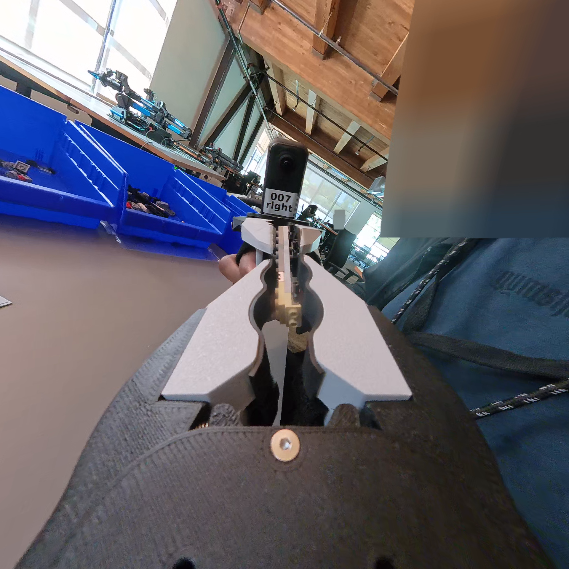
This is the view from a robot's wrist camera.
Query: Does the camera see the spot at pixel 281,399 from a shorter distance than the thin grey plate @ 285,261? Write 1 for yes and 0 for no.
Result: 0
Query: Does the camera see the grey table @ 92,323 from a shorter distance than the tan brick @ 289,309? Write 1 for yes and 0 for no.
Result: 0
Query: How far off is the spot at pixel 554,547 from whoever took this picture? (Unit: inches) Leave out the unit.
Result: 4.3
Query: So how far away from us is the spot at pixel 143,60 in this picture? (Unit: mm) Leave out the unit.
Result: 3282
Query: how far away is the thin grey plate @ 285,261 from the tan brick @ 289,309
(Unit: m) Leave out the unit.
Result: 0.034
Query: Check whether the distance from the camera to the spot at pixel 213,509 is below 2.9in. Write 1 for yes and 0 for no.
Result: 1
